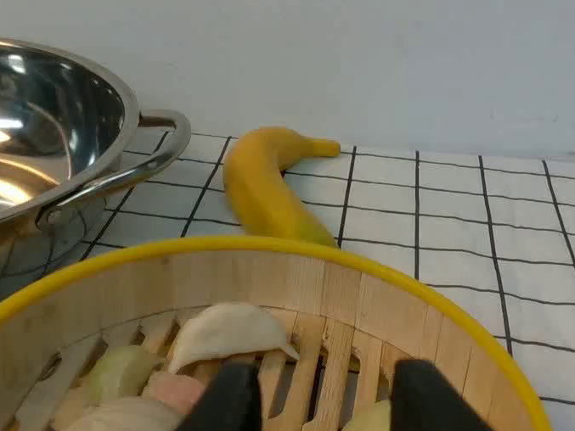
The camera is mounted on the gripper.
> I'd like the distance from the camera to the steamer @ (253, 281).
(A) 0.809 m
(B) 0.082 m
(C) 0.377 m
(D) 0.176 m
C
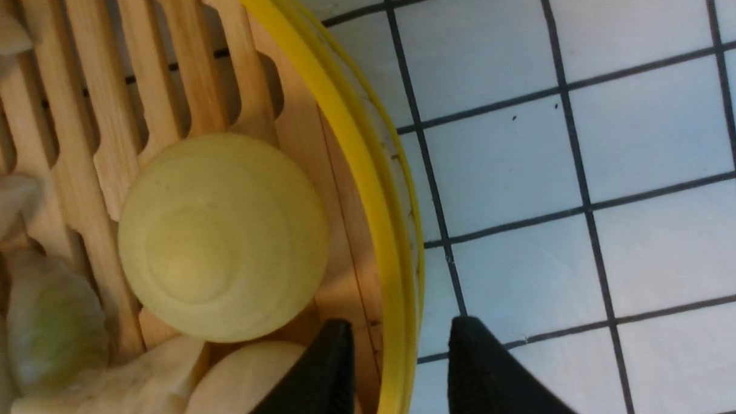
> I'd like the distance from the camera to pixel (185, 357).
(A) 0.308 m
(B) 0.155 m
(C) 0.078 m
B
